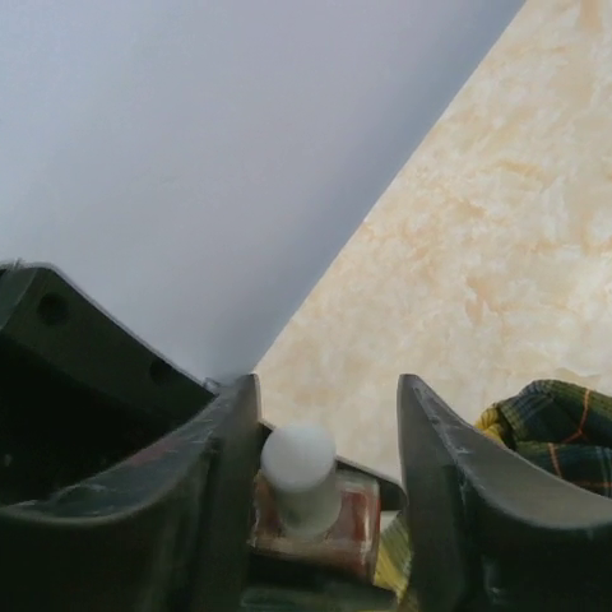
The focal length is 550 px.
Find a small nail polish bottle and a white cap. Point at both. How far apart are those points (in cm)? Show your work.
Small nail polish bottle: pixel (316, 502), depth ≈ 12.2 cm
White cap: pixel (298, 458), depth ≈ 11.4 cm
Offset in the image plane ≈ 1.3 cm
Depth offset = 12.2 − 11.4 = 0.8 cm
Total distance = √(offset in the image plane² + depth offset²) = √(1.3² + 0.8²) = 1.5 cm
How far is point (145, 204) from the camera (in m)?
0.570
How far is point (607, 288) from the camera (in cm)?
37.6
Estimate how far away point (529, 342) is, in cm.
39.9
